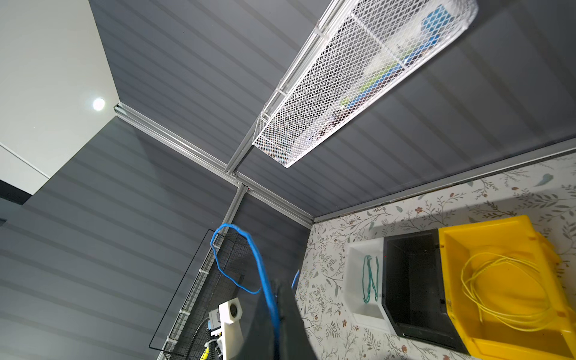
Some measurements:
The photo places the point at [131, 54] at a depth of 566 mm.
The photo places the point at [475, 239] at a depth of 362 mm.
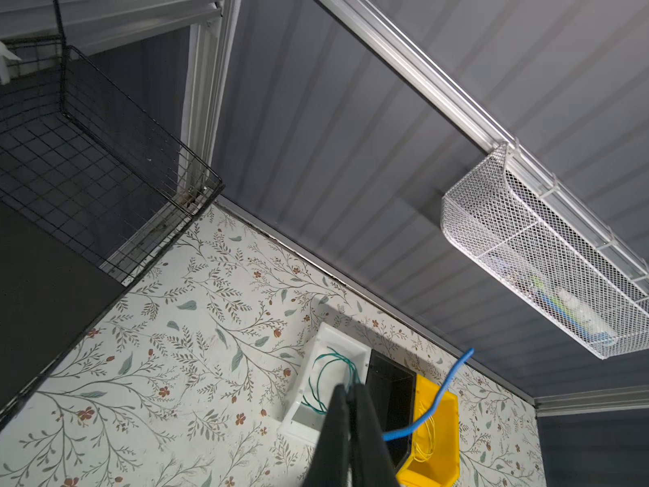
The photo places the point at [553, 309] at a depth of 410 mm.
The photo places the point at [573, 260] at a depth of 348 mm.
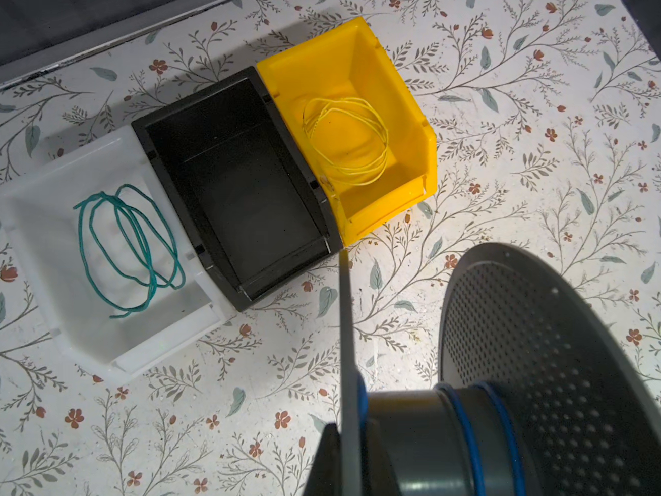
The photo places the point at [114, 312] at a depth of 355 mm.
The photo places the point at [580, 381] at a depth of 83 mm.
